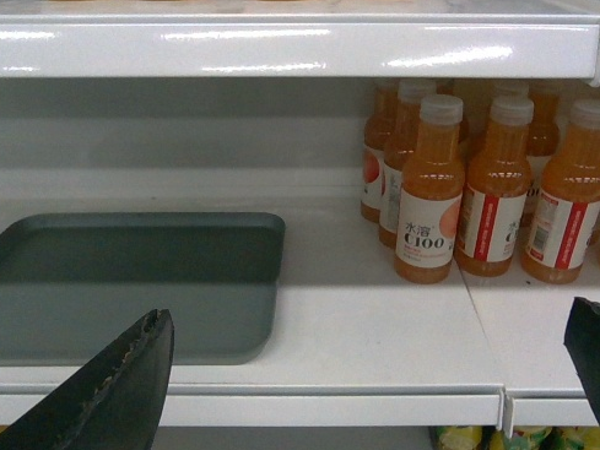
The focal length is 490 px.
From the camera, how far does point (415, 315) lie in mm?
485

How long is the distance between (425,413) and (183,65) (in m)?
0.333

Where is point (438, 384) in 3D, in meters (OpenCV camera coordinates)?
(0.117, 0.135, 0.412)

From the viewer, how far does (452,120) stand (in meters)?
0.457

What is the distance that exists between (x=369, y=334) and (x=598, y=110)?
298 mm

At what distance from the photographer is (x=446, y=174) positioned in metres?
0.479

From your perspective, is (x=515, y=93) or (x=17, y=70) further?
(x=515, y=93)

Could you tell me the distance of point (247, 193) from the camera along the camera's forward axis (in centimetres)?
69.0

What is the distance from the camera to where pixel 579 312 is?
95mm

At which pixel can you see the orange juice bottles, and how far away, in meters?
(501, 196), 0.477 meters

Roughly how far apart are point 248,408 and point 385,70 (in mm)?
292

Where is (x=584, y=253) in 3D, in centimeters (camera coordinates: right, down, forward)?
(30.0, 3.0, 50.2)

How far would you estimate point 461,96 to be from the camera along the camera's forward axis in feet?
1.628

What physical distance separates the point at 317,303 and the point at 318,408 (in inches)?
4.60

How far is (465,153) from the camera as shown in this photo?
1.636 ft

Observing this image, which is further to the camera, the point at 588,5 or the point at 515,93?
the point at 515,93

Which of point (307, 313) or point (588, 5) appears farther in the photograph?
point (307, 313)

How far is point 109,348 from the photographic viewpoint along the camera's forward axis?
0.285 ft
